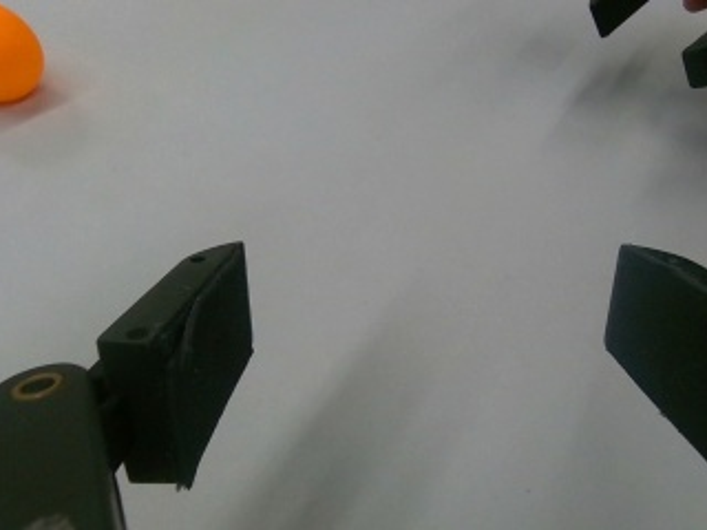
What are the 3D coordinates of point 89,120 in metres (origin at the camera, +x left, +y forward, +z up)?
(0.119, 0.221, 0.065)

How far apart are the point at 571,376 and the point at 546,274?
0.044 meters

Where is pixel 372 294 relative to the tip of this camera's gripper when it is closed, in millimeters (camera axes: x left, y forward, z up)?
(9, 66, -9)

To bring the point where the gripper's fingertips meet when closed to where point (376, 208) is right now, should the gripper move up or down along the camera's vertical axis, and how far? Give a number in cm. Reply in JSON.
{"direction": "up", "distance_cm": 2.6}

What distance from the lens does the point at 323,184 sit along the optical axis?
210mm

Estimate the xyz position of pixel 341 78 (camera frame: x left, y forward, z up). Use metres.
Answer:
(0.006, 0.260, 0.101)

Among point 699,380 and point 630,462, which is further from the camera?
point 630,462

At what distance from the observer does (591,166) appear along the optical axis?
23.5cm

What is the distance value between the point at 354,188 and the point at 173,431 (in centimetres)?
15.2

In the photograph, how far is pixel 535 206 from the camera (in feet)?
0.703

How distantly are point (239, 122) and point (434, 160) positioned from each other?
9.4 centimetres

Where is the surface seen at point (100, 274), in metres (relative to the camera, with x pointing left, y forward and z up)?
(0.088, 0.173, -0.003)

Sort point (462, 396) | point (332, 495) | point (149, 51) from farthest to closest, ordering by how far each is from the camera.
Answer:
point (149, 51)
point (462, 396)
point (332, 495)

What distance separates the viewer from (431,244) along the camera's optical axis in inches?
7.66

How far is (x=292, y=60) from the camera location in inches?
10.48

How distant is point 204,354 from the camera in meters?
0.081

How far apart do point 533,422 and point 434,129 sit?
0.151 metres

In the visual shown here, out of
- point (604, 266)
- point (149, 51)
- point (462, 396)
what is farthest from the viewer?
point (149, 51)

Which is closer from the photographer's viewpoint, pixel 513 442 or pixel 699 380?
pixel 699 380

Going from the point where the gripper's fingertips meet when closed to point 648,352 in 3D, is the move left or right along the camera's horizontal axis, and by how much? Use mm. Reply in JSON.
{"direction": "right", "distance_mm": 39}

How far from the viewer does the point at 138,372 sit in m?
0.069

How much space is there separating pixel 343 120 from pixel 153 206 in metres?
0.099

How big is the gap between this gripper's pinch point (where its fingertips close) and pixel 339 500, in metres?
0.071

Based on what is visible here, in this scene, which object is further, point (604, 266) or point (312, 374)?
point (604, 266)

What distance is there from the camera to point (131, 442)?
7.2cm

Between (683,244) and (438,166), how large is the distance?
116 millimetres

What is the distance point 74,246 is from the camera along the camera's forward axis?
0.587ft
